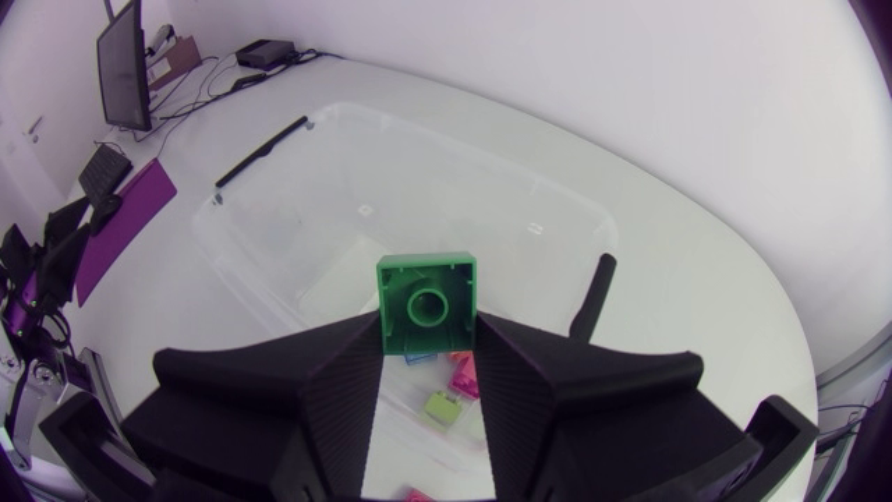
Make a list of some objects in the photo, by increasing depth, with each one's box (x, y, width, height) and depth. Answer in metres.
- pink block: [449, 357, 30, 42]; 0.271 m
- clear plastic bin: [194, 103, 423, 371]; 0.318 m

